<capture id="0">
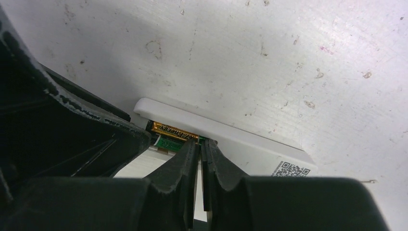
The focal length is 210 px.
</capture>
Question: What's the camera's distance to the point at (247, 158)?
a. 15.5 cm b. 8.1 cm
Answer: a

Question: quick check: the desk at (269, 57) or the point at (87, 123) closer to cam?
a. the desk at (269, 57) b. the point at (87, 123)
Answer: b

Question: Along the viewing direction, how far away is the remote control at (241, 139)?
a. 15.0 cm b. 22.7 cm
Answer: a

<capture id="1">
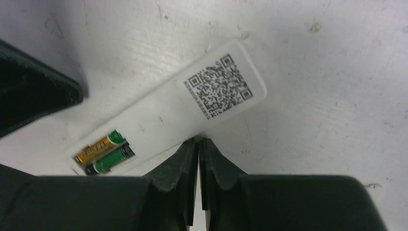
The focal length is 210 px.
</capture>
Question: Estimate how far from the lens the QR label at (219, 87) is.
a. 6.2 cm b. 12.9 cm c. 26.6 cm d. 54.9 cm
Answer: b

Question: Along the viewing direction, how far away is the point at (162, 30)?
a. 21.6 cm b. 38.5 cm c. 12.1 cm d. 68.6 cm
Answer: c

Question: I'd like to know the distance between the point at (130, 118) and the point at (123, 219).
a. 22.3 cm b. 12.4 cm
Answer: b

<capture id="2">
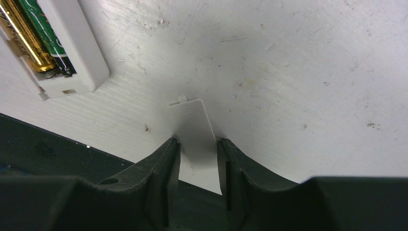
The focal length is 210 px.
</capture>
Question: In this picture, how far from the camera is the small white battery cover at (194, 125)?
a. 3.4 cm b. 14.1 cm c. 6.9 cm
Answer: b

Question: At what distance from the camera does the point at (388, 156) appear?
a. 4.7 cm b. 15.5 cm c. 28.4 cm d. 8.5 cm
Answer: b

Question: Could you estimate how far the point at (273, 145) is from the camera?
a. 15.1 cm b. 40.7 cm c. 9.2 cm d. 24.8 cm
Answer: a

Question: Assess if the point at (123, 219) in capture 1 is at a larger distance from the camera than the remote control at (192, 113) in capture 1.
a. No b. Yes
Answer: a

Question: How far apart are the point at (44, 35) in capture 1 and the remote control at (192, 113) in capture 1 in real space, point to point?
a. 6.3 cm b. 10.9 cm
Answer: b

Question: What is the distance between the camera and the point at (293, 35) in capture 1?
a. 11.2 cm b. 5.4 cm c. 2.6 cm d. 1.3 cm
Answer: a

